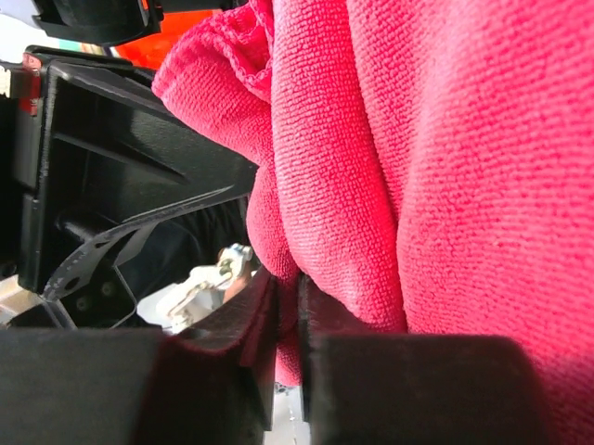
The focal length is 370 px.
<question>Give the lateral move that would center the gripper on the pink towel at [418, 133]. (in mm)</question>
<answer>right by 31 millimetres</answer>
<question>Depth estimate for the pink towel, please. (in mm)</question>
<answer>82 millimetres</answer>
